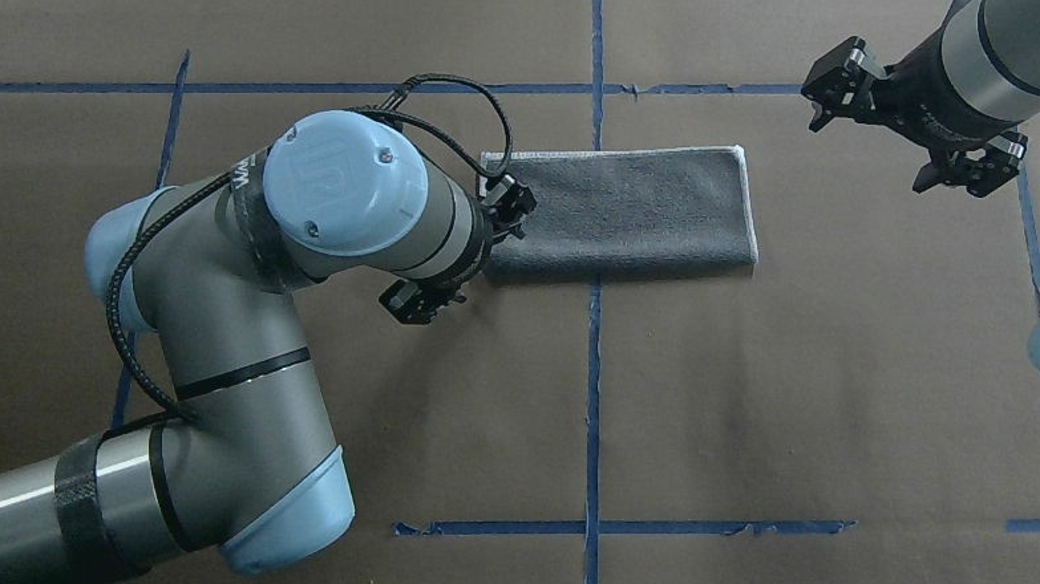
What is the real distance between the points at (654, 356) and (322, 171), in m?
0.400
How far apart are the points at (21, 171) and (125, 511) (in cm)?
50.6
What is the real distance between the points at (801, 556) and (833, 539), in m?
0.031
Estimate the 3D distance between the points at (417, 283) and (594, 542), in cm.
25.7
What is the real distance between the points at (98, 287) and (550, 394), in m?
0.382
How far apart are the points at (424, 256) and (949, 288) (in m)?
0.488
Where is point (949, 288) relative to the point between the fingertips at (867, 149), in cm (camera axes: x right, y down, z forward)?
10.4, 11.8, 11.9
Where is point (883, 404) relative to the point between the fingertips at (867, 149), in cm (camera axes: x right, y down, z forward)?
3.6, 21.3, 8.4
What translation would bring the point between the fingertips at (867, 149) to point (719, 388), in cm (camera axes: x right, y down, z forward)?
-10.4, 20.0, 8.6
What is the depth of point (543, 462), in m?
0.772
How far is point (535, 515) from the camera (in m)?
0.758
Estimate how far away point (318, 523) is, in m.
0.515
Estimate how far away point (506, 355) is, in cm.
80.6
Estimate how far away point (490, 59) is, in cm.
90.7
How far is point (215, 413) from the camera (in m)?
0.507
